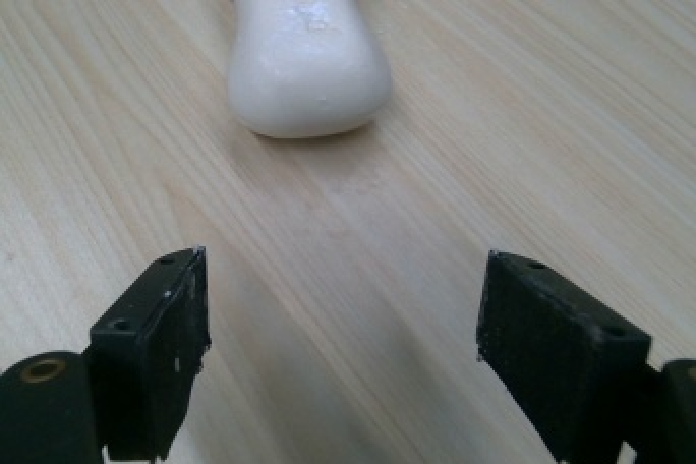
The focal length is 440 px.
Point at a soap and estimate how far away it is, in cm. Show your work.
Location: (308, 66)
Edges: (228, 69), (389, 69)
Span in the image = 389 − 228 = 161 px
Actual span ≈ 4.9 cm
Depth = focal length × actual span / span in the image = 440 × 4.9 / 161 = 13.4 cm
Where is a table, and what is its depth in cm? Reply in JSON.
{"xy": [501, 153], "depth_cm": 15.2}
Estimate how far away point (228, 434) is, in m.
0.12
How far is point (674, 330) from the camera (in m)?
0.13
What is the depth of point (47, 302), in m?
0.13
